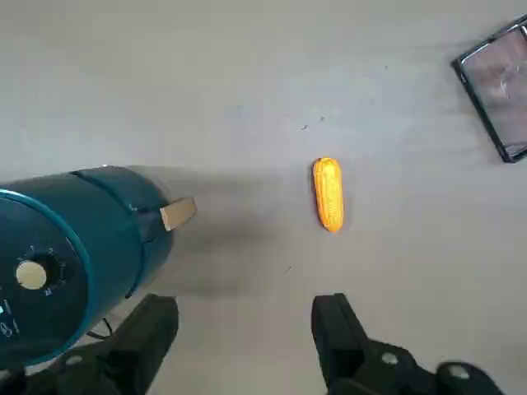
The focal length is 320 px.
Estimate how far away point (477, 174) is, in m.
0.58
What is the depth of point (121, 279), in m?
0.42
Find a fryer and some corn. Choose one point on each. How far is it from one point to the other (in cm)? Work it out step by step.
Fryer: at (70, 256), depth ≈ 34.4 cm
Corn: at (328, 195), depth ≈ 55.1 cm
Gap across the image ≈ 32.9 cm
Depth gap = 55.1 - 34.4 = 20.7 cm
Total distance = √(gap across the image² + depth gap²) = √(32.9² + 20.7²) = 38.9 cm
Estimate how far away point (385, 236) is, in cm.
59.8
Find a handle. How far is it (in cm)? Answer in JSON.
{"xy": [177, 212], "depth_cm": 51.5}
